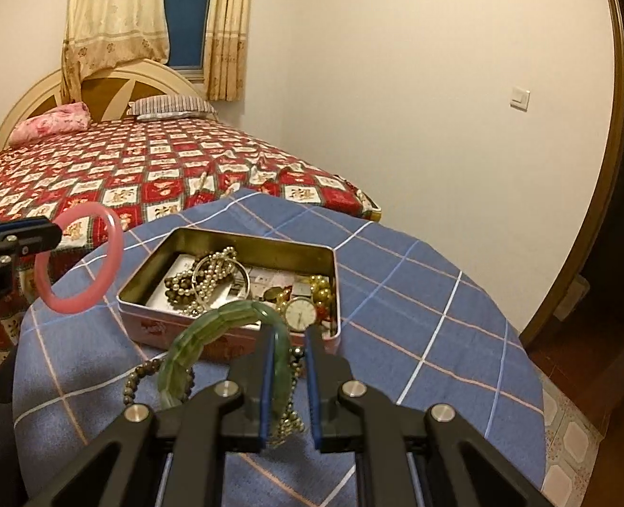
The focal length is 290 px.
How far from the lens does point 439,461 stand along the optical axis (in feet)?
0.157

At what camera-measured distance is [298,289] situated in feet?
0.904

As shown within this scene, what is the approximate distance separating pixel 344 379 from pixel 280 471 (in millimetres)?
142

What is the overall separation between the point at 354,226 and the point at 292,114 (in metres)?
2.199

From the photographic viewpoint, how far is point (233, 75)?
78.11 inches

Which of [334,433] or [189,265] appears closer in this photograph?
[334,433]

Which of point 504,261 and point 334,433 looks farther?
point 504,261

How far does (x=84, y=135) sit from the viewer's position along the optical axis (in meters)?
1.198

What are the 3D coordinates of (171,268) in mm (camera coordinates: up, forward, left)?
(-19, 327, 171)

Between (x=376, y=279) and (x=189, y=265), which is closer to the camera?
(x=189, y=265)

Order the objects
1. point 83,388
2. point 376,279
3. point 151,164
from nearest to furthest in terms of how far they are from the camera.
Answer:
point 83,388, point 376,279, point 151,164

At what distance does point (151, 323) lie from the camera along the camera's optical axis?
217mm

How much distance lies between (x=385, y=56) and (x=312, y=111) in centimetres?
82.2

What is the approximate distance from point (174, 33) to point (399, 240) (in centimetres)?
242.6

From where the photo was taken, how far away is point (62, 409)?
0.451 feet

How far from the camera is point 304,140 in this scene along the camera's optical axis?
228.6cm

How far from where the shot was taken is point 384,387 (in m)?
0.239

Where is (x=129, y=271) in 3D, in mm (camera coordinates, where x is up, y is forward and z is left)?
(-21, 307, 223)

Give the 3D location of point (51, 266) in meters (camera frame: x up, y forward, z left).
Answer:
(-0.019, 0.353, 0.449)

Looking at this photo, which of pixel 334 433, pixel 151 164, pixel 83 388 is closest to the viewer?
pixel 334 433

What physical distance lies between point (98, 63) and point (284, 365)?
2392 mm

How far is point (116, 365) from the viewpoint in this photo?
200mm

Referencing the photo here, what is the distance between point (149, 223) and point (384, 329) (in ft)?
1.235
